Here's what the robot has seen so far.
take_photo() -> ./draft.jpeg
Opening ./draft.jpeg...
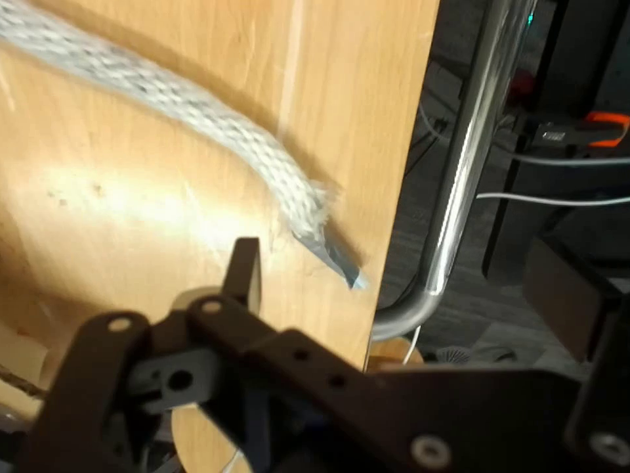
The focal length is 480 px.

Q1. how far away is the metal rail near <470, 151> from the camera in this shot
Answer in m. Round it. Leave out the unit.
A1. 0.30

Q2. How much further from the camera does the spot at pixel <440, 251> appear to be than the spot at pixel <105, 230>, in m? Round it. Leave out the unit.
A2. 0.08

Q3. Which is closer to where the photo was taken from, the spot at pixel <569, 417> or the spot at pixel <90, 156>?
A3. spot at pixel <569, 417>

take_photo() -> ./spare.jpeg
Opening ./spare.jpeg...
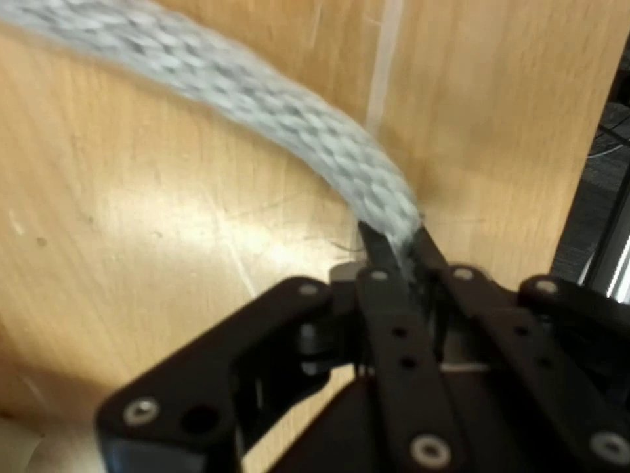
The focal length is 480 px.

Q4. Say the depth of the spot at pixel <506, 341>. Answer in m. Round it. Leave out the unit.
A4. 0.09

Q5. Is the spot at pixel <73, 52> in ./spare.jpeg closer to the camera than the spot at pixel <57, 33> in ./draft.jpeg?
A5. Yes

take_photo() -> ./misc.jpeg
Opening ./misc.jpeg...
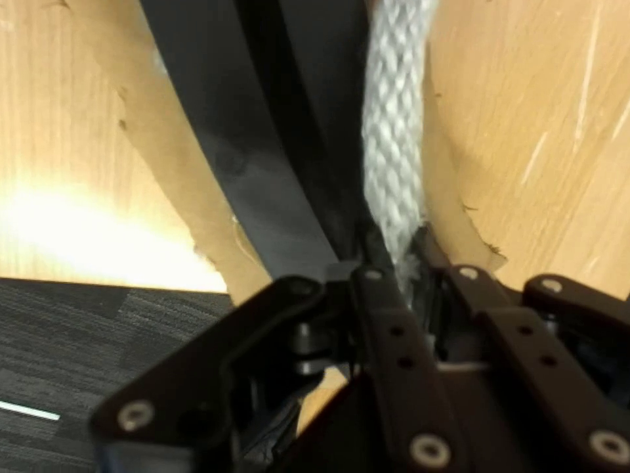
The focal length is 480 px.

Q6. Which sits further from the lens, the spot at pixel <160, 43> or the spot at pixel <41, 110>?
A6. spot at pixel <41, 110>

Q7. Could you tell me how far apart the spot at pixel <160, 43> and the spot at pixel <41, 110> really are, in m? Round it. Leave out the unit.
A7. 0.10

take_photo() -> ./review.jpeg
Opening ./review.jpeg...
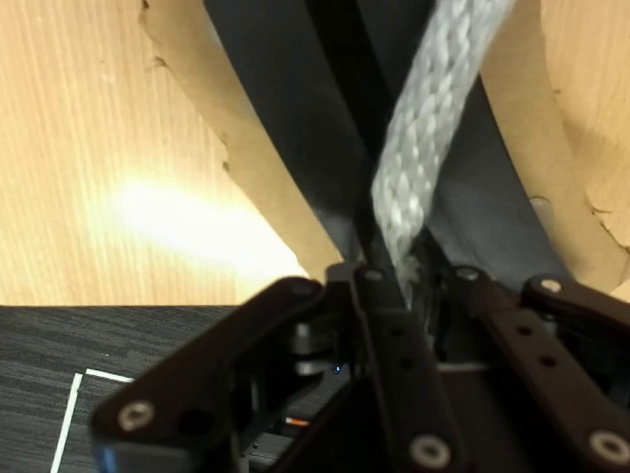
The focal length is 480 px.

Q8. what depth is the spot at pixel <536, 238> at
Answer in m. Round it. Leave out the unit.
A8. 0.17

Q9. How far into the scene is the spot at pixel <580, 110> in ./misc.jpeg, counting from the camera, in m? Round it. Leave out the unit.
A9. 0.27

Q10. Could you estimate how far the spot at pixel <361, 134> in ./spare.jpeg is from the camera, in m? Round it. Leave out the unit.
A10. 0.14

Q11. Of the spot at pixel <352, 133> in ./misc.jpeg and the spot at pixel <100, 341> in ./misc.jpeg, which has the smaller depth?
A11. spot at pixel <352, 133> in ./misc.jpeg

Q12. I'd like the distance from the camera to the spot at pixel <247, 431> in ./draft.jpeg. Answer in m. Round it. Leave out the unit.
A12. 0.10

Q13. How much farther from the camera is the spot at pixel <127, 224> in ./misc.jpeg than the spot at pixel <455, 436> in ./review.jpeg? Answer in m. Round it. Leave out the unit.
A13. 0.17

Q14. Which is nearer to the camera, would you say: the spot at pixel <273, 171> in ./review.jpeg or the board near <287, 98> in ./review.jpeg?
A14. board near <287, 98> in ./review.jpeg

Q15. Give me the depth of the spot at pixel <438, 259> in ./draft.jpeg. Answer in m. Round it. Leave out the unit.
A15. 0.34

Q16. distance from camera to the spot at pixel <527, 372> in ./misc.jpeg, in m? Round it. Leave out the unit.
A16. 0.08

